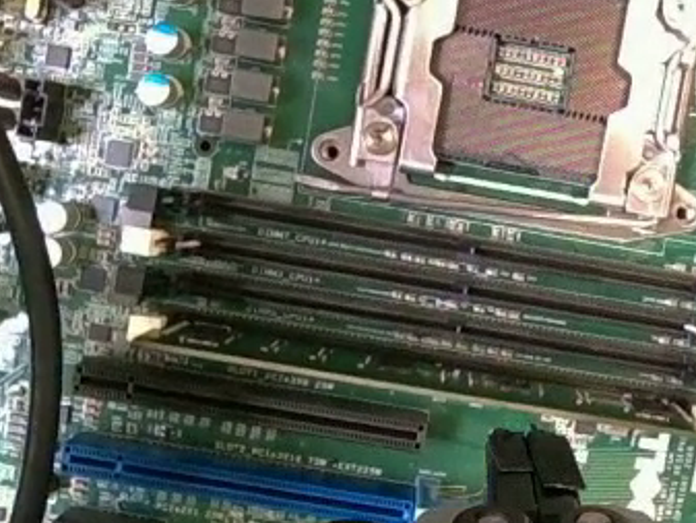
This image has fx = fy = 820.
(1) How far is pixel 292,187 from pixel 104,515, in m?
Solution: My estimate is 0.100 metres.
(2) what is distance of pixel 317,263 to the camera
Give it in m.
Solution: The depth is 0.211 metres.
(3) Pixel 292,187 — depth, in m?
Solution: Its depth is about 0.215 metres.
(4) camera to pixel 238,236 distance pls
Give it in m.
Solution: The depth is 0.215 metres.
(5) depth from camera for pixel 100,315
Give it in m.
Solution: That's 0.224 metres.
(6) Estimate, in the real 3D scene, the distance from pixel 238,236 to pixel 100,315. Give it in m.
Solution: It comes to 0.043 metres.
